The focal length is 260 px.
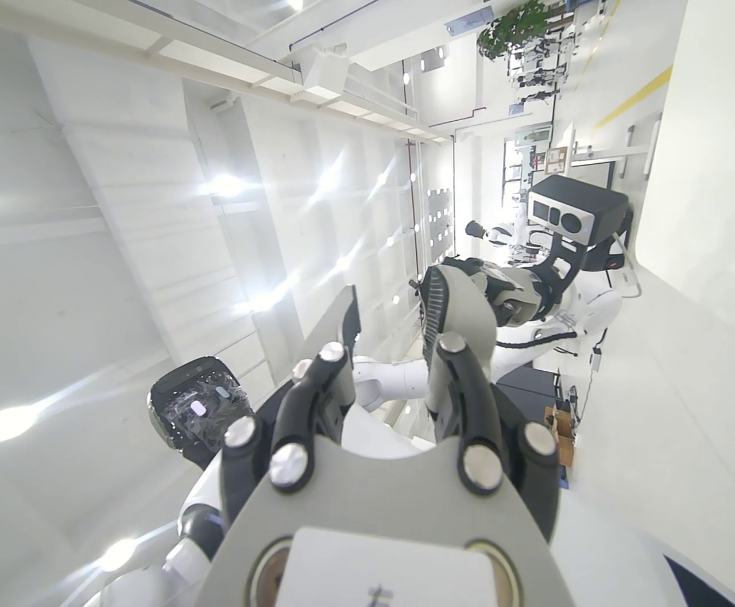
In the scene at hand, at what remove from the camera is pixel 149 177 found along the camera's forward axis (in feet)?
11.38

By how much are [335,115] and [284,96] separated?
108.9 centimetres

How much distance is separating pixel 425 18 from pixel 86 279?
5.90 m

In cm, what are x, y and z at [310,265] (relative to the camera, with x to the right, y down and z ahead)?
(-164.0, -37.5, 535.1)

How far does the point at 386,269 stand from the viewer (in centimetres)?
724.5

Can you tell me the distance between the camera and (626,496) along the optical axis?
2026mm

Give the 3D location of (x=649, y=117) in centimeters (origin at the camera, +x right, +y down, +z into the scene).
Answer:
(213.7, -136.4, 210.0)

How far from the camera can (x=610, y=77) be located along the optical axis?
301.5 cm

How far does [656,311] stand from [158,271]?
553.0 cm

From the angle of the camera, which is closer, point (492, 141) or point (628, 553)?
point (628, 553)

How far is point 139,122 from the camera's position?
3335 mm

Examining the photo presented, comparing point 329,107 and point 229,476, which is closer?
point 229,476

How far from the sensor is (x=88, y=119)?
9.769ft

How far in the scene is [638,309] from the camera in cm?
214.3

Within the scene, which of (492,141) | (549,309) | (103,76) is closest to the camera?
(549,309)

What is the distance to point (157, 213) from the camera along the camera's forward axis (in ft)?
11.66

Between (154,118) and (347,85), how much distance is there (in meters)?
3.48

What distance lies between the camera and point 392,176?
7.18 metres

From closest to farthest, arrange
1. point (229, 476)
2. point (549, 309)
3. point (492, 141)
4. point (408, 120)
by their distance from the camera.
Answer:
1. point (229, 476)
2. point (549, 309)
3. point (408, 120)
4. point (492, 141)

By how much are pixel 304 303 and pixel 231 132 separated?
10.686 feet

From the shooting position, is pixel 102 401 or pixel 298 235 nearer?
pixel 102 401

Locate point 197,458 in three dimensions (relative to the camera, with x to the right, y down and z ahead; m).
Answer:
(-0.394, 0.359, 0.527)

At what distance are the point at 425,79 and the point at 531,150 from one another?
141.43 inches
